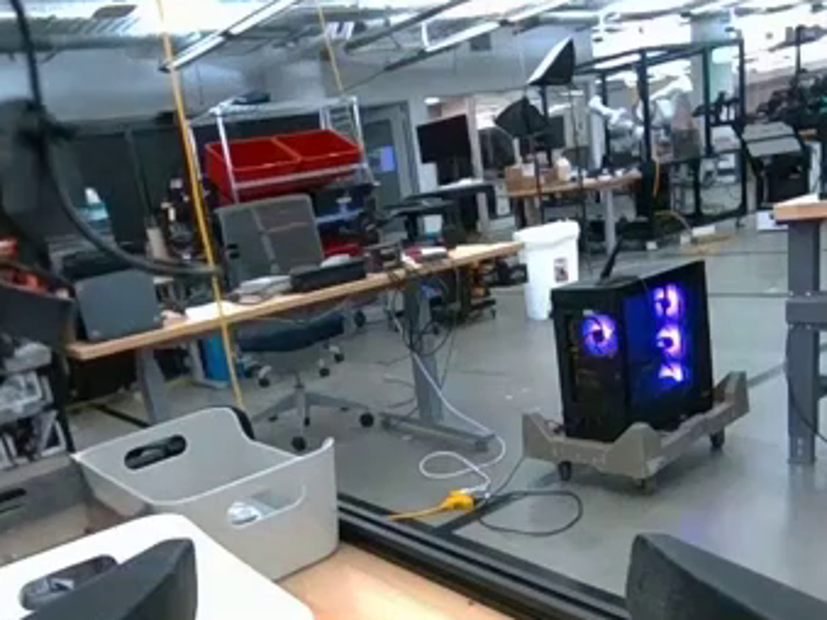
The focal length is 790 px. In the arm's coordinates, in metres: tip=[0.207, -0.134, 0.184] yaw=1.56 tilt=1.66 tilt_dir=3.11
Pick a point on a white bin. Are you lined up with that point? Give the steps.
White bin: at (250, 491)
Spot straight below the gripper: below the picture
Gap right in the picture ~ -0.082 m
Gap up in the picture ~ 0.375 m
Picture right, in the arm's axes = (cos(yaw), sin(yaw)) = (cos(1.56), sin(1.56)) = (0.011, 1.000)
Picture up, in the arm's axes = (-sin(yaw), cos(yaw)) = (-1.000, 0.011)
Move = gap right * picture right + gap up * picture up = -0.082 * (0.011, 1.000) + 0.375 * (-1.000, 0.011) = (-0.376, -0.078) m
Target = tip + move = (0.207, -0.134) + (-0.376, -0.078) = (-0.169, -0.212) m
Distance to move = sqrt((-0.376)**2 + (-0.078)**2) = 0.384 m
Lined up (within 0.02 m)? 0.384 >= 0.02, so no
